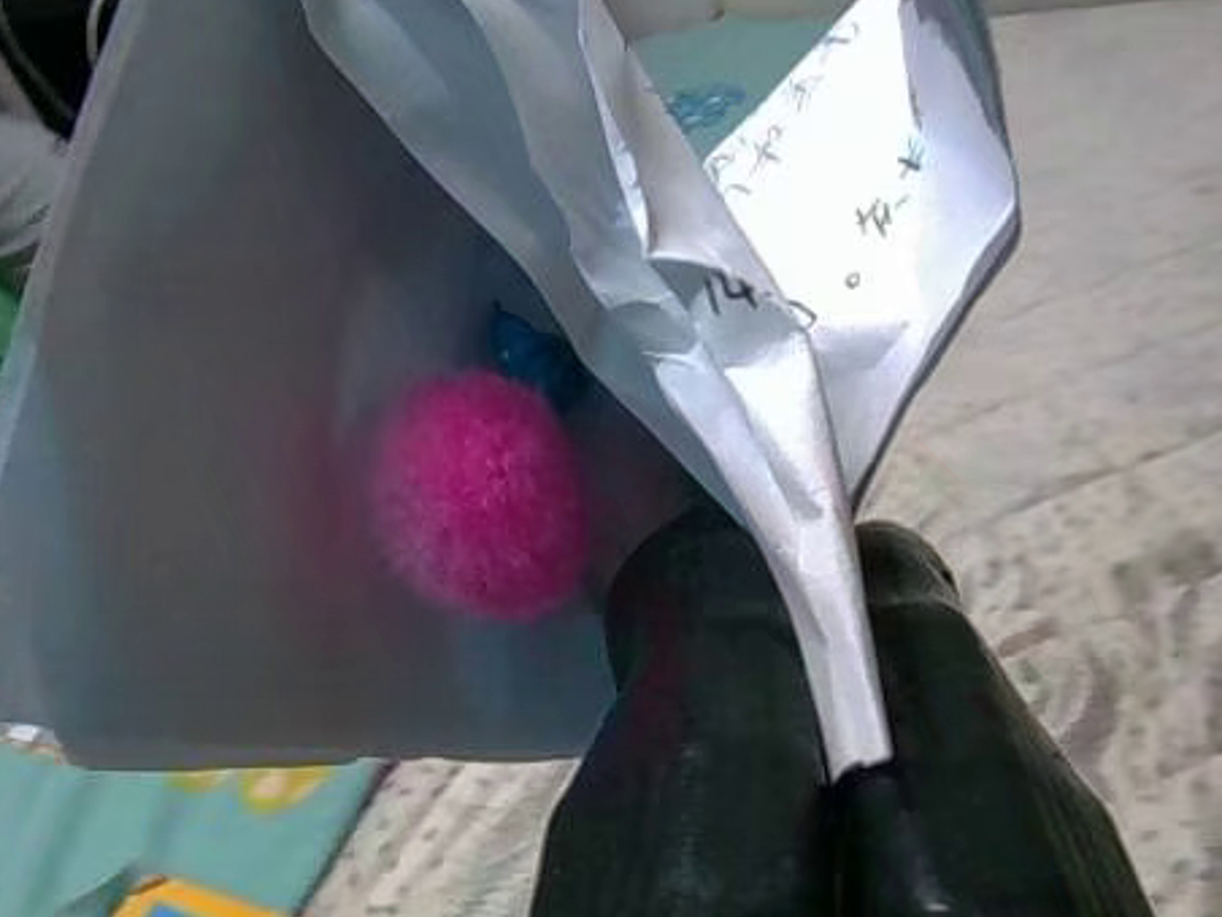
Q1. The fuzzy pink ball at (479, 490) is how far from the camera? (Unit: inches) Number only.
A1. 3.9

Q2. How wide is the fuzzy pink ball at (479, 490), so I know how far to open the claw? (Unit: inches) Number only.
A2. 0.7

